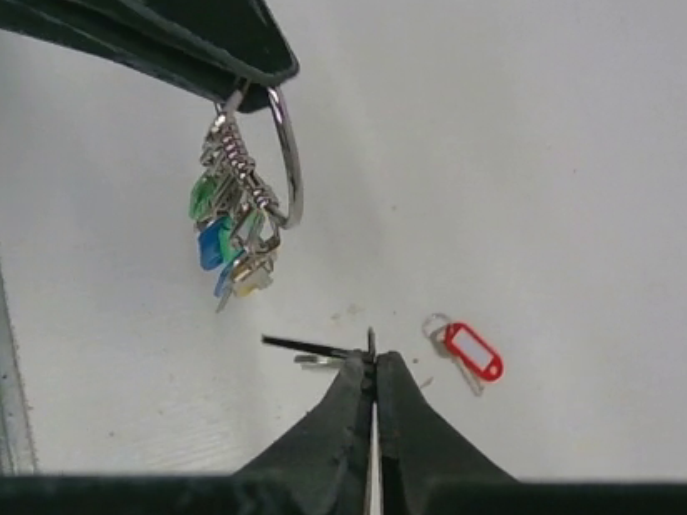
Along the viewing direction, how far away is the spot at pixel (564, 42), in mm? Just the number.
553
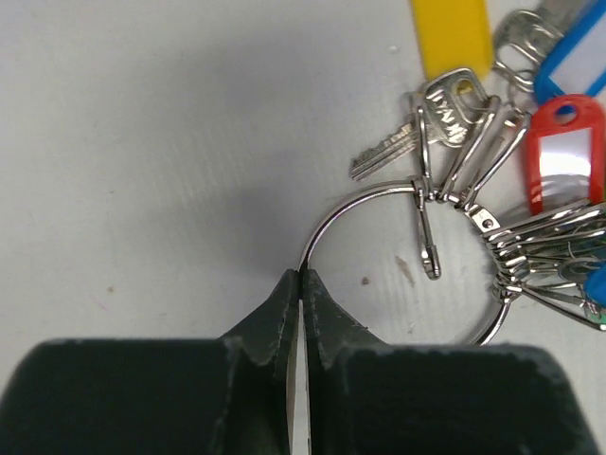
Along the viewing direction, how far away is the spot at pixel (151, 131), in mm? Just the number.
143
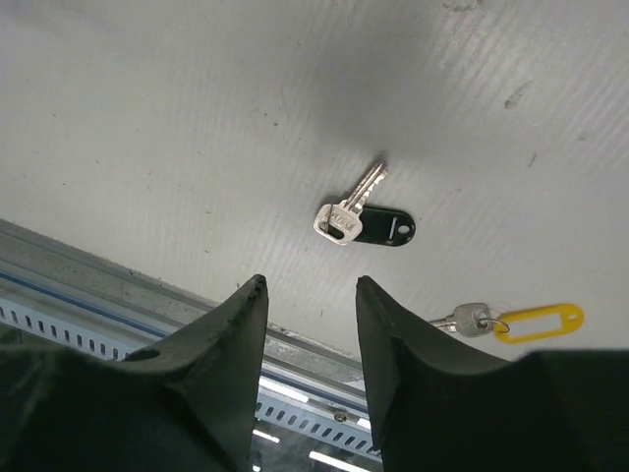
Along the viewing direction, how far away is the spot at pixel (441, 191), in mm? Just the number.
189
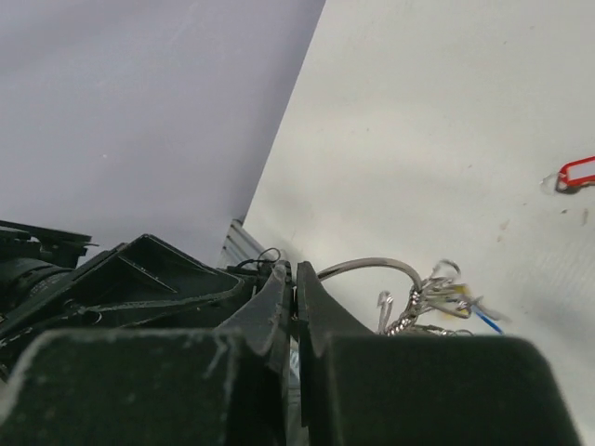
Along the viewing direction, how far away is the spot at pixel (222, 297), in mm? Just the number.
200
